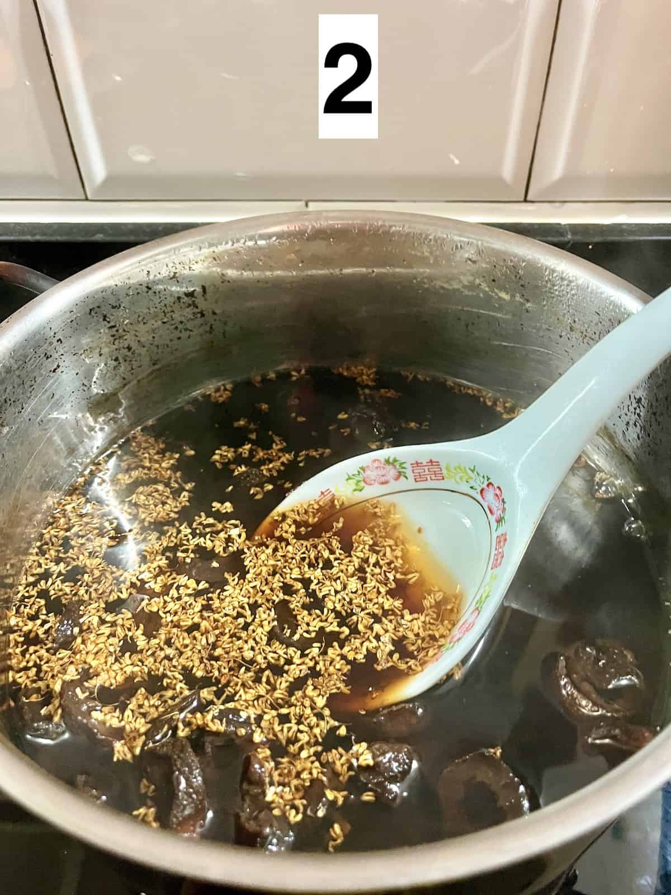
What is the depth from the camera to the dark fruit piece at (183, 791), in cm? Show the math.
Edges: (177, 738), (191, 836)
Actual size parallel to the image plane ≈ 2.9 cm
Size in the image = √((191 - 177)² + (836 - 738)²) = 99 px
Focal length ≈ 820 px
Depth = focal length × actual size / size in the image = 820 × 2.9 / 99 = 24.0 cm
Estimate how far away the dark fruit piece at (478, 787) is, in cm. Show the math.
Edges: (441, 817), (528, 791)
Actual size parallel to the image plane ≈ 2.6 cm
Size in the image = √((528 - 441)² + (817 - 791)²) = 91 px
Depth = focal length × actual size / size in the image = 820 × 2.6 / 91 = 23.4 cm
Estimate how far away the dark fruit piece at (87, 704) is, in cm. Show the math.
Edges: (64, 686), (119, 740)
Actual size parallel to the image plane ≈ 2.4 cm
Size in the image = √((119 - 64)² + (740 - 686)²) = 77 px
Depth = focal length × actual size / size in the image = 820 × 2.4 / 77 = 25.6 cm
